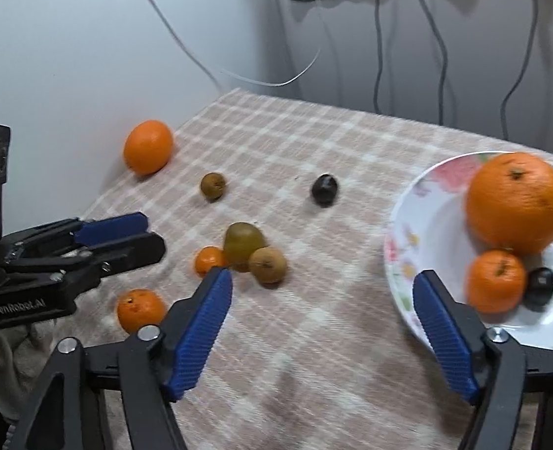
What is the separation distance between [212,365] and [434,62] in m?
0.488

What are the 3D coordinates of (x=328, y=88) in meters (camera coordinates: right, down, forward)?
(0.100, -0.275, 0.560)

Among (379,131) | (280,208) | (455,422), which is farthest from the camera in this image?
(379,131)

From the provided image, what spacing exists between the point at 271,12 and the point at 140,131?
0.355 meters

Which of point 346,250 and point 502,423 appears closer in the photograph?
point 502,423

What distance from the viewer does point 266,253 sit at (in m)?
0.209

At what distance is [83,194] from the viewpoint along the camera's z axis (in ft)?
1.224

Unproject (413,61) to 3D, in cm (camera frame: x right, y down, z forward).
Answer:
(21.4, -26.1, 39.9)

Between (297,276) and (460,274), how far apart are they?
0.368 ft

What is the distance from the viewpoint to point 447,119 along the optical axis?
0.433 metres

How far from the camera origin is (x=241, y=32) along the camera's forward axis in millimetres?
461

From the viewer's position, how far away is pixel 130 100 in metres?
0.378

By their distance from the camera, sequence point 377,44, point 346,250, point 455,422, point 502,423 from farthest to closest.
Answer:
point 377,44, point 346,250, point 455,422, point 502,423

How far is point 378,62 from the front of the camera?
444mm

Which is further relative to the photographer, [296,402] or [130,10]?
[130,10]

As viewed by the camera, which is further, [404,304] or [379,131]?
[379,131]

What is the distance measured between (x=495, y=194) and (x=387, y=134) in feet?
0.553

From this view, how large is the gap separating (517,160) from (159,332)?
0.200 meters

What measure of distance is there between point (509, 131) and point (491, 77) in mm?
99

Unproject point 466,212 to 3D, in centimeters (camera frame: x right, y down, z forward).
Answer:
(12.3, -0.6, 16.9)

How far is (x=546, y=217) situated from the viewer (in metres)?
0.119

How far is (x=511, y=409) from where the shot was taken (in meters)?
0.040

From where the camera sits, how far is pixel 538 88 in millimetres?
278
